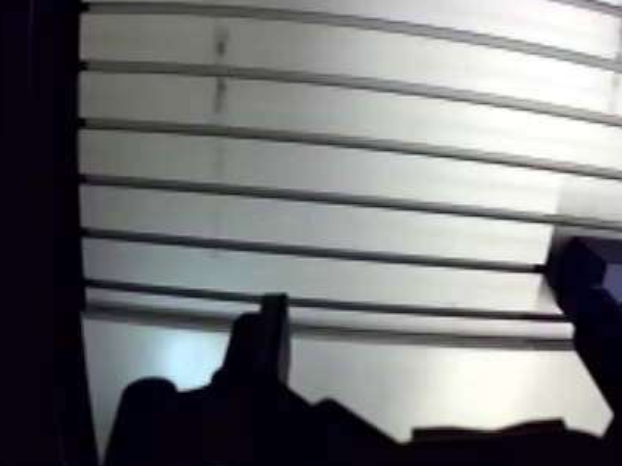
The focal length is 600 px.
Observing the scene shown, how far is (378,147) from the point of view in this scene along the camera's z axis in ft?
1.637

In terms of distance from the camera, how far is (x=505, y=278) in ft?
1.761

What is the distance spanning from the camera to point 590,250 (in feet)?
1.611

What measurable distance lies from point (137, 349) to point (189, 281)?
0.086 meters

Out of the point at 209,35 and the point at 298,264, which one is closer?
the point at 209,35

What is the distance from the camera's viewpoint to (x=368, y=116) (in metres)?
0.485

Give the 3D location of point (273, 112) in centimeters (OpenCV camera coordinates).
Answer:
(-3.1, -9.8, 48.4)

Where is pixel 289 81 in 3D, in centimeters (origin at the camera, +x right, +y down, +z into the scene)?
(-1.8, -12.3, 47.7)

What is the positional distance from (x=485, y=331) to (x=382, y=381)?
0.110m

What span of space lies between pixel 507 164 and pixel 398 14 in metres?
0.161

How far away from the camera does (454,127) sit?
0.489 m

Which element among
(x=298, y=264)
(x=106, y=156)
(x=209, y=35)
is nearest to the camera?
(x=209, y=35)

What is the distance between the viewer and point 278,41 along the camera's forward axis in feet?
1.524

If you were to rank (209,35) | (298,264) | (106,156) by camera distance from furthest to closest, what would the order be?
(298,264) → (106,156) → (209,35)

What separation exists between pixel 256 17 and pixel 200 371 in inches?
12.70

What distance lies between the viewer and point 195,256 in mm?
525

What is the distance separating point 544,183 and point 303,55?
240 millimetres

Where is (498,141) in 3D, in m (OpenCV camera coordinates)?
(0.160, -0.079, 0.493)

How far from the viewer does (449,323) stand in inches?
21.75

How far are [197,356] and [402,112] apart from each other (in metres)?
0.287

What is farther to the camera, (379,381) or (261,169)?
(379,381)

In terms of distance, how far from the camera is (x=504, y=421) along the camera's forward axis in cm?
58.0

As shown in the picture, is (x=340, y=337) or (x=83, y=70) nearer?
(x=83, y=70)
